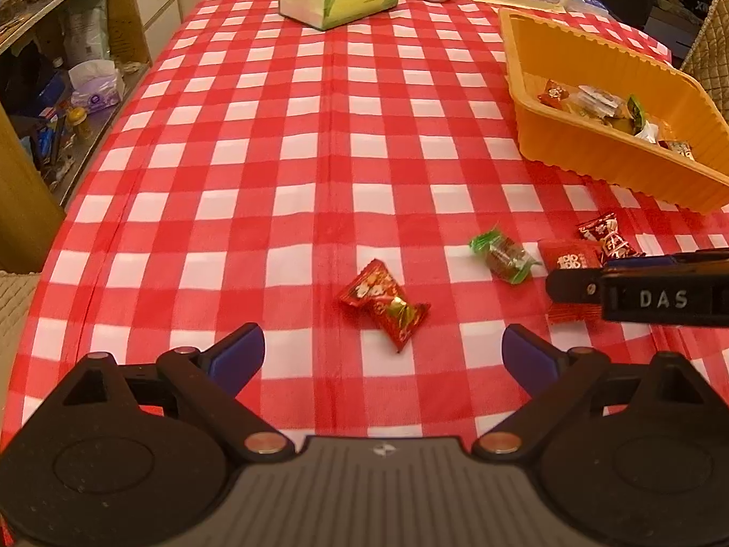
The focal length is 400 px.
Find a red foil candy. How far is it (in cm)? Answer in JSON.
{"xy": [374, 292], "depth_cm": 21.2}
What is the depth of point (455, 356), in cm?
21.1
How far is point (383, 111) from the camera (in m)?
0.339
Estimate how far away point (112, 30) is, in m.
0.835
